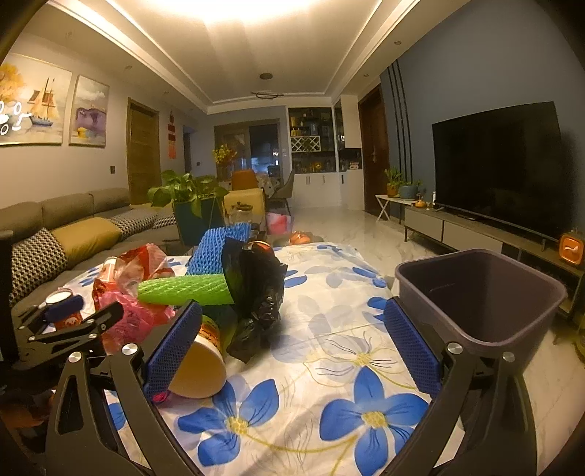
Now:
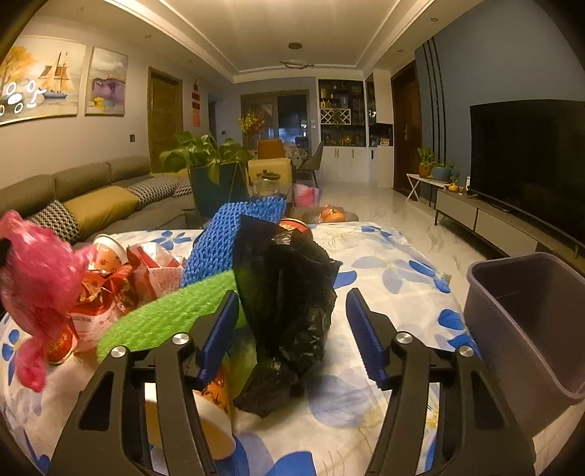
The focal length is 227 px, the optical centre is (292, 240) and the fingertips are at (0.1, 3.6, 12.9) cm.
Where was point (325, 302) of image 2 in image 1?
[277, 286]
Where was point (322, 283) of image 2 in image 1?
[274, 274]
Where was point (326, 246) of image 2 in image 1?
[286, 261]
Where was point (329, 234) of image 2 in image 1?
[290, 253]
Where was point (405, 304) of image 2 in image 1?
[341, 294]
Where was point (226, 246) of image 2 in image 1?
[212, 258]
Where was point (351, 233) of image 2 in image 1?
[307, 250]
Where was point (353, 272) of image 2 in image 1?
[304, 277]
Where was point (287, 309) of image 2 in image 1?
[253, 290]
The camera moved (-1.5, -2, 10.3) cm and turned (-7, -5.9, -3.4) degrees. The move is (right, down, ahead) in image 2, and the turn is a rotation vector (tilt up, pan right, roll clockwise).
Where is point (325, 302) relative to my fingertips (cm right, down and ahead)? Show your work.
Match in image 1: (277, 286)
Lens distortion: small
Without the rotation = (277, 286) rotated by (7, 5.9, 3.4) degrees = (299, 257)
Parallax in y = 257 − 302 = -45 px
Pixels from centre = 257 − 240 = 17 px
Depth = (focal length × move down − pixels from centre × move ahead) ÷ parallax = (227 × (-2) − 17 × 10.3) ÷ (-45) = (-454 − 175.1) ÷ (-45) = -629.1 ÷ (-45) = 14.0 cm
Right of the camera ≈ 2.1 cm
Down from the camera ≈ 4.0 cm
Offset = (right, down, depth) − fingertips = (2.1, 4.0, 14.0) − (0.1, 3.6, 12.9) = (2.0, 0.4, 1.1) cm
If I closed now, would that point be between the fingertips? maybe
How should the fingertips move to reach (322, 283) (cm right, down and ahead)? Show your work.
Match in image 1: (274, 274)
Lens distortion: small
Without the rotation = (274, 274) rotated by (7, 5.9, 3.4) degrees = (296, 246)
Parallax in y = 246 − 283 = -37 px
Pixels from centre = 246 − 240 = 6 px
Depth = (focal length × move down − pixels from centre × move ahead) ÷ parallax = (227 × (-2) − 6 × 10.3) ÷ (-37) = (-454 − 61.8) ÷ (-37) = -515.8 ÷ (-37) = 13.9 cm
Right of the camera = (x − centre x) × depth ÷ focal length = (322 − 292) × 13.9 ÷ 227 = 1.8 cm
Down from the camera = (y − centre y) × depth ÷ focal length = (283 − 240) × 13.9 ÷ 227 = 2.6 cm
Offset = (right, down, depth) − fingertips = (1.8, 2.6, 13.9) − (0.1, 3.6, 12.9) = (1.7, -1.0, 1.0) cm
If I closed now, would that point be between the fingertips? maybe
